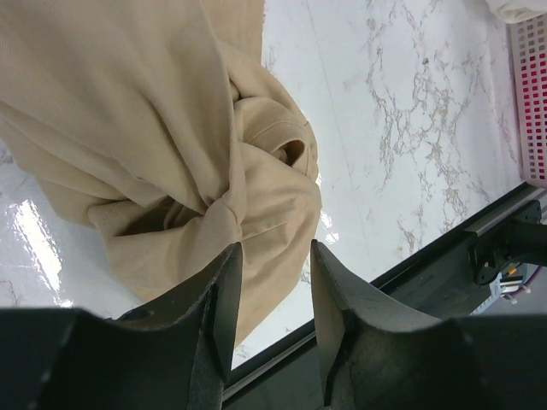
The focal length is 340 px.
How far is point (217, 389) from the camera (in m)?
0.088
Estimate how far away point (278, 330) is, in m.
0.338
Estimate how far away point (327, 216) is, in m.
0.358
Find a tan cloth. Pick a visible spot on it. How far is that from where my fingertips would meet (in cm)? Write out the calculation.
Where the fingertips would meet: at (274, 248), depth ≈ 14.9 cm
Tan cloth: at (156, 137), depth ≈ 16.9 cm
Ahead = object depth - fingertip depth = 16.9 - 14.9 = 2.0 cm
Right of the fingertips ≈ -6.0 cm
Down from the fingertips ≈ -5.4 cm
Total distance = sqrt(ahead^2 + right^2 + down^2) = sqrt(2.0^2 + (-6.0)^2 + (-5.4)^2) = 8.3 cm
